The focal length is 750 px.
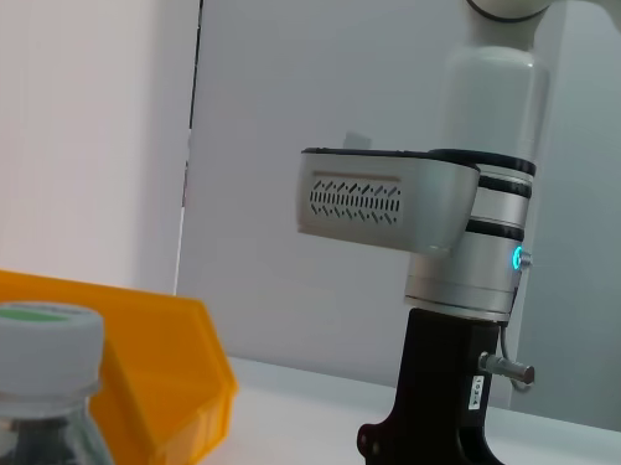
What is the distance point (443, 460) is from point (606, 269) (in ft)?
7.414

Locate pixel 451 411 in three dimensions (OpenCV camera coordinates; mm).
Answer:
(72, 91, 379)

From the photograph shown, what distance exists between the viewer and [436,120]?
0.832 meters

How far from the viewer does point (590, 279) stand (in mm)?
2469

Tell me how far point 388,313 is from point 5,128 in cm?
44.8

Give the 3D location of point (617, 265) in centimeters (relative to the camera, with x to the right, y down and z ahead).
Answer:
(99.7, 10.9, 244.3)

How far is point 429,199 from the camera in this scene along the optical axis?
37.0cm

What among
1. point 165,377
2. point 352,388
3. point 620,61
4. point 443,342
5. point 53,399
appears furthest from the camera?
point 620,61

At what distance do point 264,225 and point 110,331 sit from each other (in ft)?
1.163

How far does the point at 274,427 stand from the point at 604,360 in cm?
207.7

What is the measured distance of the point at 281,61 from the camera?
0.874 m

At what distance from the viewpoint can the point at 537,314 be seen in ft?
8.284

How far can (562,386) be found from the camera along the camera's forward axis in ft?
8.244

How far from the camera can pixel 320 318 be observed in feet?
2.886

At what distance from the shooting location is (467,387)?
1.245ft

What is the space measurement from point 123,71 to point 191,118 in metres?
0.159

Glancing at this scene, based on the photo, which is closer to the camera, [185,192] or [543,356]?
[185,192]

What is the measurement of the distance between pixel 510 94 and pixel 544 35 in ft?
1.540

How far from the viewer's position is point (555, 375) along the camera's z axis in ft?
8.257

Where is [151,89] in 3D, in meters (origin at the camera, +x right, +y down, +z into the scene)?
(-0.168, -0.151, 0.815)

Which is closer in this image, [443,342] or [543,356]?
[443,342]

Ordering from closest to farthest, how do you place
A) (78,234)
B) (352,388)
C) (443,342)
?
1. (443,342)
2. (78,234)
3. (352,388)

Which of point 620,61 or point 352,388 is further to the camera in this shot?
point 620,61
